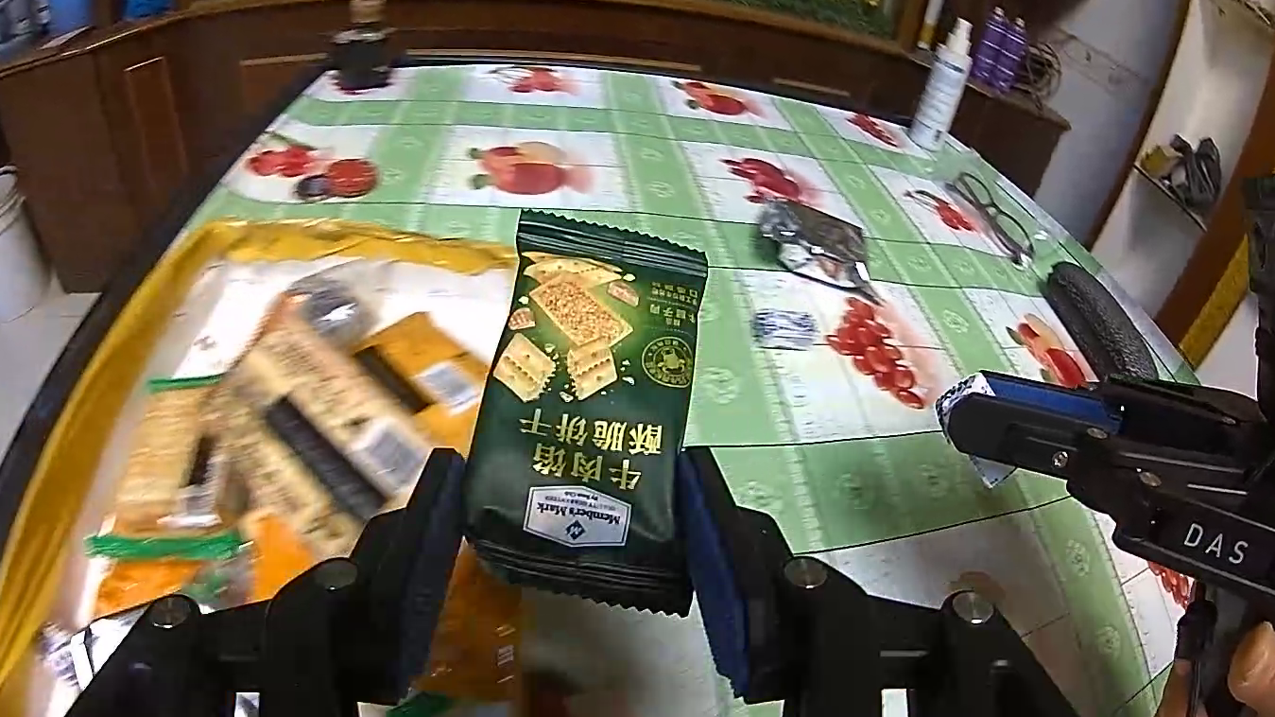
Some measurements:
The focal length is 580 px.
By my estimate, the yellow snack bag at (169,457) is eighteen centimetres from the camera.
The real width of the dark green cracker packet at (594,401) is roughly four centimetres.
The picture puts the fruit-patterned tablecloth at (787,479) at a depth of twenty-five centimetres.
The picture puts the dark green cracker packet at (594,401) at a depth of twelve centimetres.
